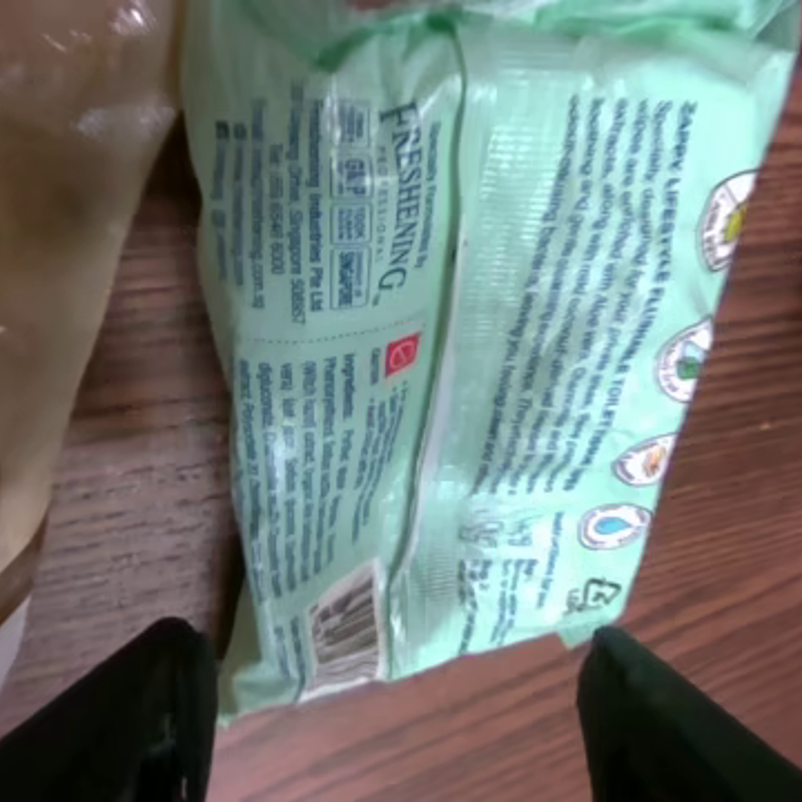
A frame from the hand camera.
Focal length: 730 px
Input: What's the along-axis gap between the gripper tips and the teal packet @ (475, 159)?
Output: 9 mm.
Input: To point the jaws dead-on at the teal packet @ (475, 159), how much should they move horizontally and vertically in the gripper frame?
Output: Right: 10 mm and up: 62 mm.
